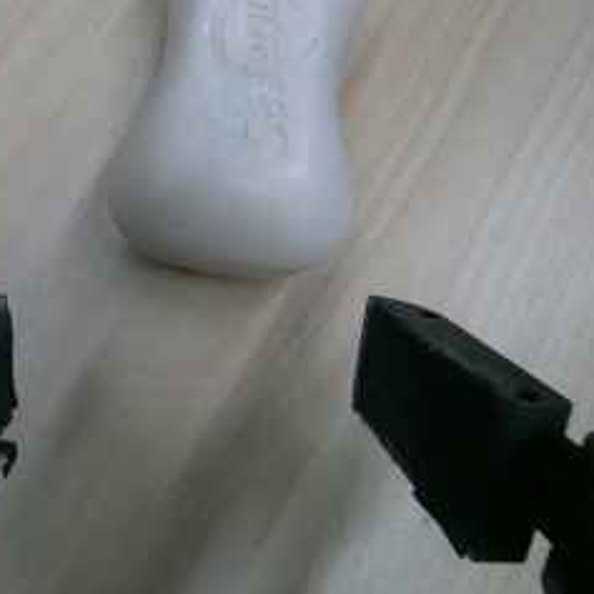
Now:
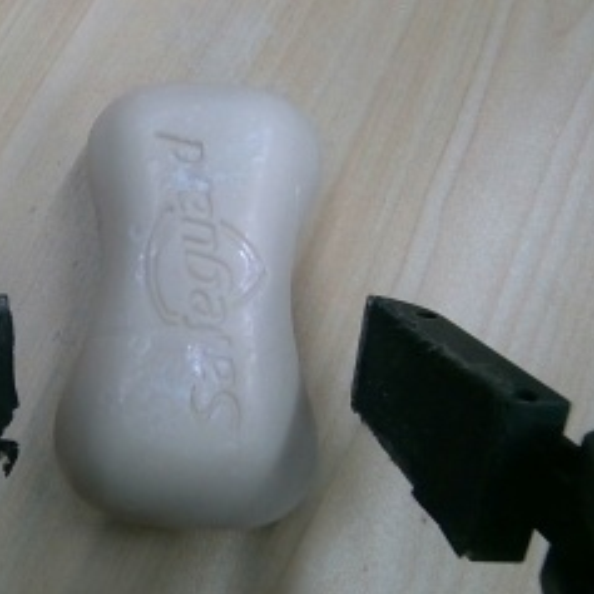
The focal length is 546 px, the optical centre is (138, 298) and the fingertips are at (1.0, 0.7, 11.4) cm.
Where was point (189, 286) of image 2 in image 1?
[249, 42]
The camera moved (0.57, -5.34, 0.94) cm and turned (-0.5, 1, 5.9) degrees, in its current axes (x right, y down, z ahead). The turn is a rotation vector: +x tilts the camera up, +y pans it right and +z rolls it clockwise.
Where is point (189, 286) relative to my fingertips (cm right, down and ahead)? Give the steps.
In image 1: (249, 42)
Lens distortion: small
With the camera's turn undone = (249, 42) rotated by (0.5, -1, -5.9) degrees = (212, 27)
Disparity in y = 27 - 286 = -259 px
Pixels from centre = 27 - 298 = -271 px
Depth = (focal length · move down - pixels from centre · move ahead) / disparity = (546 · (-5.34) - (-271) · 0.94) / (-259) = (-2915.64 - (-254.74)) / (-259) = -2660.9 / (-259) = 10.3 cm
Right of the camera = (x - centre x) · depth / focal length = (189 - 138) · 10.3 / 546 = 1.0 cm
Down from the camera = (y - centre y) · depth / focal length = (286 - 298) · 10.3 / 546 = -0.2 cm
From the fingertips = (right, down, depth) - fingertips = (1.0, -0.2, 10.3) - (1.0, 0.7, 11.4) = (0.0, -0.9, -1.1) cm
Between the fingers? maybe
